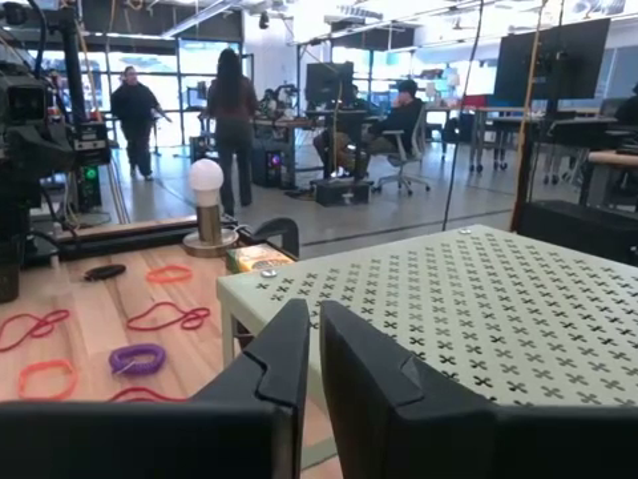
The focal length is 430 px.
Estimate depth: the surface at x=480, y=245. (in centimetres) 31.2
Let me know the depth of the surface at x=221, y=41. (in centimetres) 451.0
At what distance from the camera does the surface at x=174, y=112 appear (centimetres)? 456.9
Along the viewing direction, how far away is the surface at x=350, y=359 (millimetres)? 80
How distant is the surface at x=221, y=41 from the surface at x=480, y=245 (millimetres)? 4841
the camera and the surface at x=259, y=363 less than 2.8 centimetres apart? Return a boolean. False
